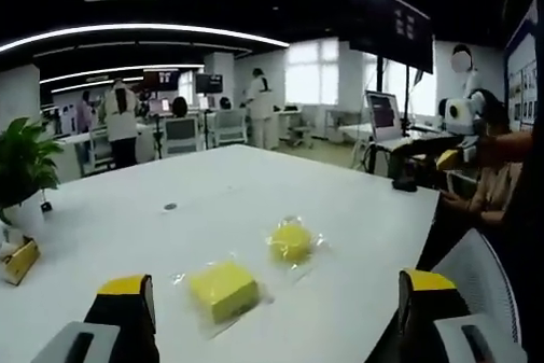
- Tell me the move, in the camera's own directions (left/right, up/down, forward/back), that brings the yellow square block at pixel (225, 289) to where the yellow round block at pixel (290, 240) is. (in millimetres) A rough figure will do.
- Right by 96 mm; up by 36 mm; forward by 125 mm.
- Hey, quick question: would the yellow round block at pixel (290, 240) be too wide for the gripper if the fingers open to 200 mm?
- Nope.
